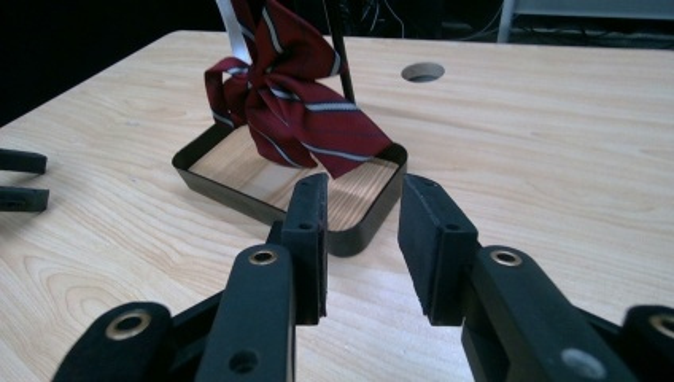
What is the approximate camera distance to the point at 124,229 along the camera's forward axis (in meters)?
0.304

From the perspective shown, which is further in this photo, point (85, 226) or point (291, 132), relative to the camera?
point (85, 226)

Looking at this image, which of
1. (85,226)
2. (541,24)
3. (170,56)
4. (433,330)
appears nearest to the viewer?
(433,330)

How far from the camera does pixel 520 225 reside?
0.236m

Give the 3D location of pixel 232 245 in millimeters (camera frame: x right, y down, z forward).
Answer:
(-80, 43, 268)

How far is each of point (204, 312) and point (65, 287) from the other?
0.919 feet

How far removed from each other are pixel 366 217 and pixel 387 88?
0.714 ft

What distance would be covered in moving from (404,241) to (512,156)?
223mm

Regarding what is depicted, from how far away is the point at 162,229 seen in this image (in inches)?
11.59

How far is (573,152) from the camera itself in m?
0.275

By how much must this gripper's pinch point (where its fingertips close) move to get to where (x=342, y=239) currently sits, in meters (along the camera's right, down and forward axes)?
(-0.005, 0.025, 0.113)

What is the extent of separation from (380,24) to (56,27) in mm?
1419

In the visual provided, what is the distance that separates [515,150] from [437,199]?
0.237 meters

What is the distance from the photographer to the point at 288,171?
1.001 feet

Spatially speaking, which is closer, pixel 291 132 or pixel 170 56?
pixel 291 132

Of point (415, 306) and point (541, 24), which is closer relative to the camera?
point (415, 306)

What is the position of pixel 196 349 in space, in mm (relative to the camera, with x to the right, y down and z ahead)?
(-25, 29, 63)

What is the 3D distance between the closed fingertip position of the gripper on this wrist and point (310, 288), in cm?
4.1

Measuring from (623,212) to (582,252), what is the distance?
0.155 feet

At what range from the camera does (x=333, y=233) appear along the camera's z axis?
222 mm

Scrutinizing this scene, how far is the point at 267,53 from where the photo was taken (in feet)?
0.692

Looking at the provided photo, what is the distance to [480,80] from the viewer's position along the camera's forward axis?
14.63 inches

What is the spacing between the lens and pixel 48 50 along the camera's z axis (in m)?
0.870

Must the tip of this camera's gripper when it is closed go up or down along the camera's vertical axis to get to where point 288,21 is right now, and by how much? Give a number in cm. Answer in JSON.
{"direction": "up", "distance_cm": 9.8}

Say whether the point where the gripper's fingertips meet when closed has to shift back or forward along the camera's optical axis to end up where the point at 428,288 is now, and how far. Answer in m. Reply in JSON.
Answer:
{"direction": "back", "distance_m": 0.032}

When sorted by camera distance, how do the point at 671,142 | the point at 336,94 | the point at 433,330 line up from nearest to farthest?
the point at 433,330, the point at 336,94, the point at 671,142

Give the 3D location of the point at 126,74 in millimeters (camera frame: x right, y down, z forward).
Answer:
(-351, -195, 574)
